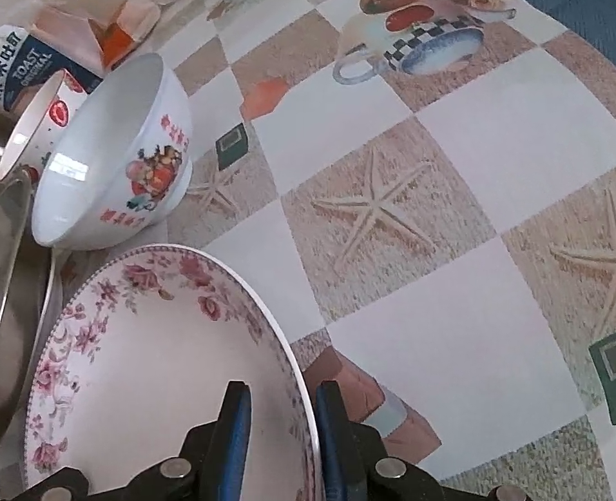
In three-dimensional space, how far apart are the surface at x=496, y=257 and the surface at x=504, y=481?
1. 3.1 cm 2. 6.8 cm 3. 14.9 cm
2.
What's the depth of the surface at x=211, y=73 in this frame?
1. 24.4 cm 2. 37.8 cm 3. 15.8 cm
1.
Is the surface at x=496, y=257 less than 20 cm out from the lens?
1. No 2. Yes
2.
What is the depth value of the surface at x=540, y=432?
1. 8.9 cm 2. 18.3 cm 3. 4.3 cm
1.
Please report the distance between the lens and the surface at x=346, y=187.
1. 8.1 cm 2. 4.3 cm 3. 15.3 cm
3.
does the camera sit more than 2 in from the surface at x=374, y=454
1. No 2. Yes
2.
